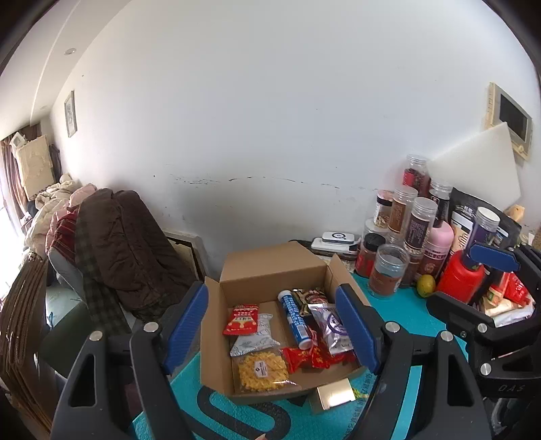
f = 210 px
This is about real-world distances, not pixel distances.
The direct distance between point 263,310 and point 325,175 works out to 392 mm.
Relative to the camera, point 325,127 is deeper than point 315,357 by 196 mm.
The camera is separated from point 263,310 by 434 mm.
